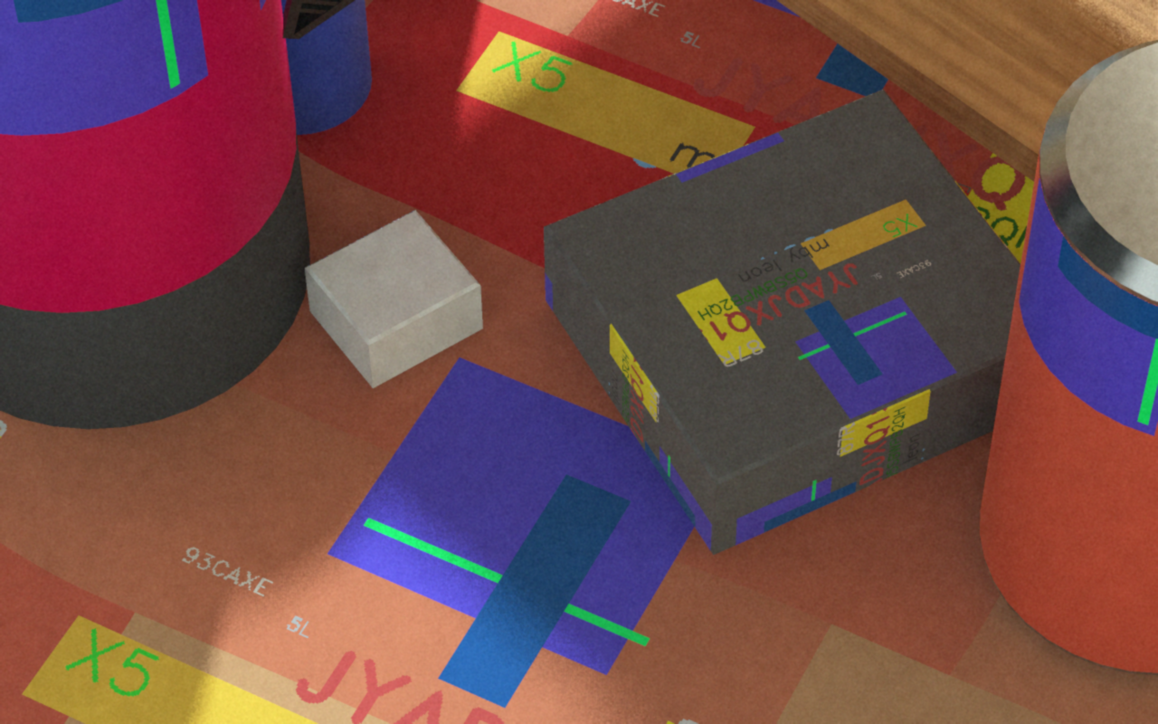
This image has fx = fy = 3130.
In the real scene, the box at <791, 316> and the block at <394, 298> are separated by 0.085 m, point to point.
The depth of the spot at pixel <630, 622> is 0.633 m.
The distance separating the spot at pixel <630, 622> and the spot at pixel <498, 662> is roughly 0.028 m.
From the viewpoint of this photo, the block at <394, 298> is 0.663 m away.
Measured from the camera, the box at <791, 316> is 0.646 m away.
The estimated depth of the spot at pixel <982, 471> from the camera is 0.655 m.
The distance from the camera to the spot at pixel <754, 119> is 0.715 m.
